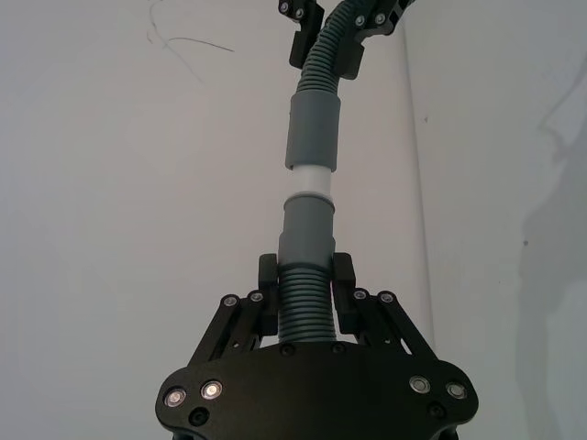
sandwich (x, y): not visible
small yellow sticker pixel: not in the image
